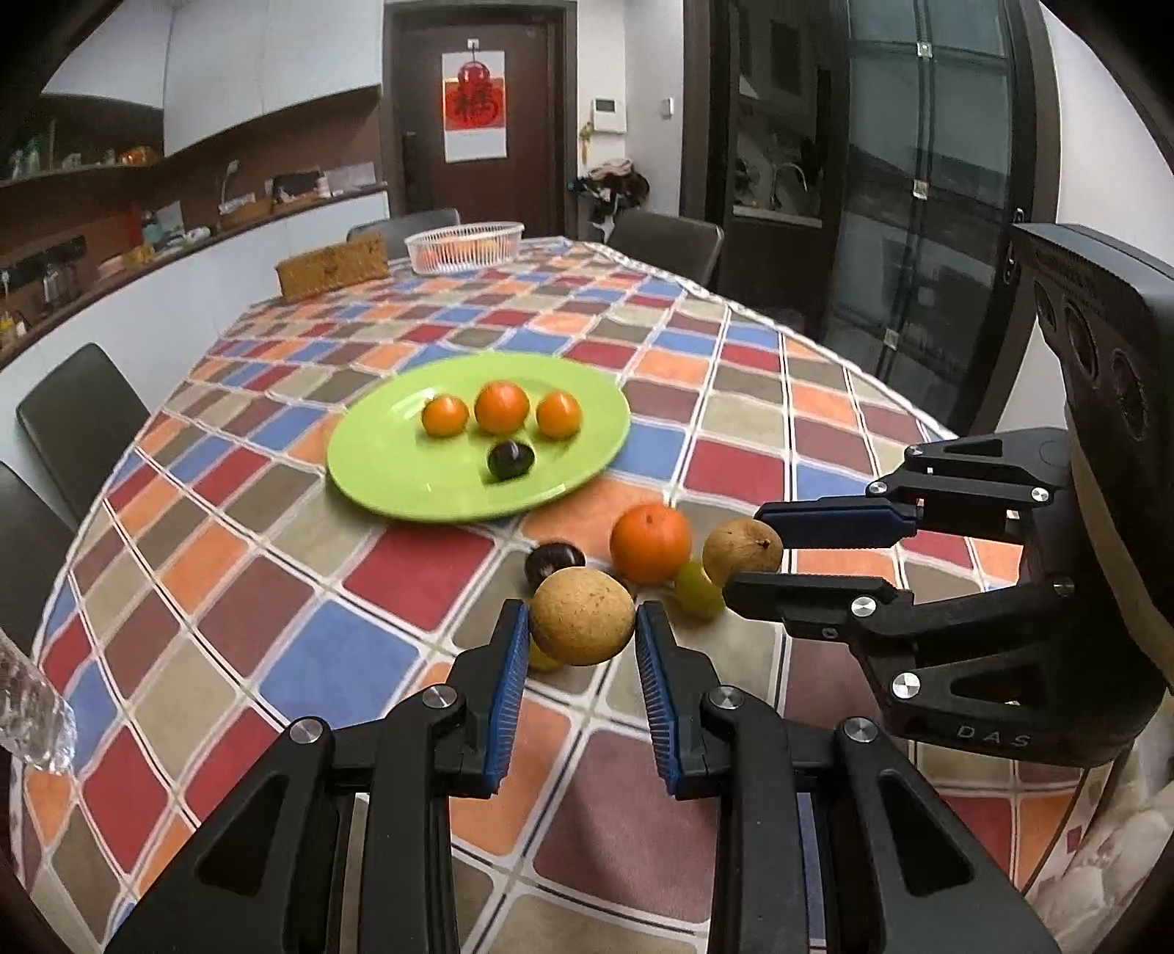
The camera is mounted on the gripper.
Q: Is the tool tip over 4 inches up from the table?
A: Nope
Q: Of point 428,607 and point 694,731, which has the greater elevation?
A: Point 694,731
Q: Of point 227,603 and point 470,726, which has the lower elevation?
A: Point 227,603
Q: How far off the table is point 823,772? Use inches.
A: Approximately 4 inches
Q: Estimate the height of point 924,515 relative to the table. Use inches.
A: Approximately 4 inches
